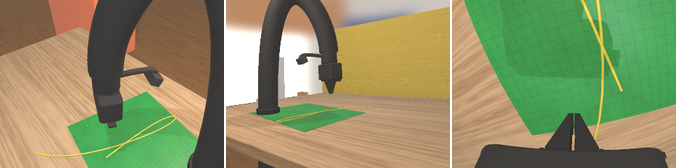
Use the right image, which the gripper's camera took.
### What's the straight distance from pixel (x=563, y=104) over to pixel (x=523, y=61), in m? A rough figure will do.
0.08 metres

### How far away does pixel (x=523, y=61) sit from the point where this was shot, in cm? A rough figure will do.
22 centimetres

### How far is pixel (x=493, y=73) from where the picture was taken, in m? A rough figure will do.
0.23 metres

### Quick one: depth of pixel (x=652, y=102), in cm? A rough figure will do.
23 centimetres

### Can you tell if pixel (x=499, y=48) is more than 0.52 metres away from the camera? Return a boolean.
False

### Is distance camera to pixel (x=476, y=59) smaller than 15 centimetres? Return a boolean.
False

